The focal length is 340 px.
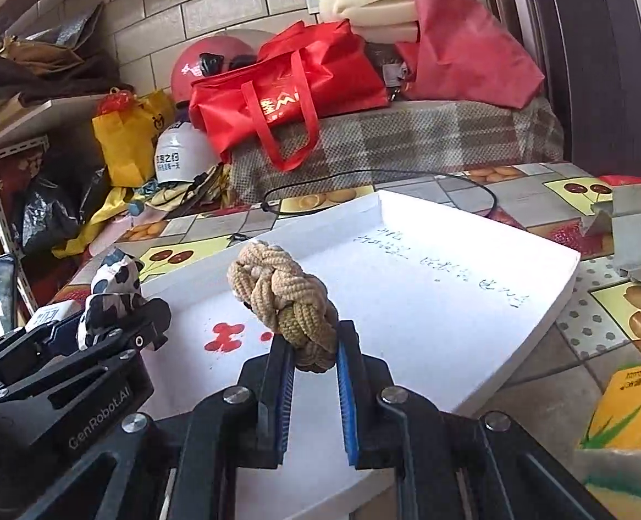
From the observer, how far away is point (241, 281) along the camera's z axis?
0.128 metres

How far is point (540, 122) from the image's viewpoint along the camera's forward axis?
537 mm

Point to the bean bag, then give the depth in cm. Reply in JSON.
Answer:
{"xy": [112, 293], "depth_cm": 14.7}

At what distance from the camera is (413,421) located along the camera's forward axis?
2.64 inches

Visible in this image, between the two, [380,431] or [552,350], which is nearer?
[380,431]

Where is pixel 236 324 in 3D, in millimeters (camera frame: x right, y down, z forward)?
(-70, 55, 275)

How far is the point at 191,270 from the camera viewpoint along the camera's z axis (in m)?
0.302

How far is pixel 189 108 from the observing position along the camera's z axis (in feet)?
2.131

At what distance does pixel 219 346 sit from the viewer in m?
0.253

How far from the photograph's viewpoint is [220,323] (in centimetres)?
27.9

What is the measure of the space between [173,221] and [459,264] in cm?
50.0

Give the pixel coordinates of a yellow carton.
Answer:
[637,414]

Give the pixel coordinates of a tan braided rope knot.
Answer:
[282, 298]

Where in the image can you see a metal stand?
[626,227]

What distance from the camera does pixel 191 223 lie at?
56.0 centimetres

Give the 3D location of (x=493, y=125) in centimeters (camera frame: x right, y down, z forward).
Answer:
(33.9, -25.8, 56.2)

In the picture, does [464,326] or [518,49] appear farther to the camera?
[518,49]

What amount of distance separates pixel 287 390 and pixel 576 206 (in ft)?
1.475

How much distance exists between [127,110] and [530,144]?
945mm

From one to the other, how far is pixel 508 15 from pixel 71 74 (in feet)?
3.946

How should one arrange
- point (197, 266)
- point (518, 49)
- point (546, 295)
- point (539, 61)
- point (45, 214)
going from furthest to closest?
point (45, 214)
point (539, 61)
point (518, 49)
point (197, 266)
point (546, 295)
